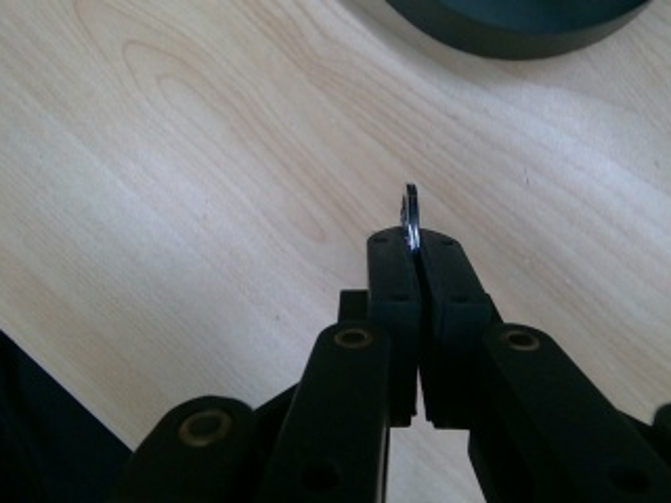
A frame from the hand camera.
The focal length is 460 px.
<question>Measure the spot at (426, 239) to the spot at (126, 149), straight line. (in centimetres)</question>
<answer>16.2 centimetres</answer>
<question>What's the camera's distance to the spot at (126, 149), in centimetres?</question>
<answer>21.3 centimetres</answer>
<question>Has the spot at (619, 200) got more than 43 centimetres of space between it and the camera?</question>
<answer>no</answer>
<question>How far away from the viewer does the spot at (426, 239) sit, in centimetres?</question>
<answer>10.8 centimetres</answer>
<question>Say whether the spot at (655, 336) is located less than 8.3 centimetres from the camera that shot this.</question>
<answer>no</answer>
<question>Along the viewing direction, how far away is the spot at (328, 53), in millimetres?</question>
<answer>200 millimetres</answer>
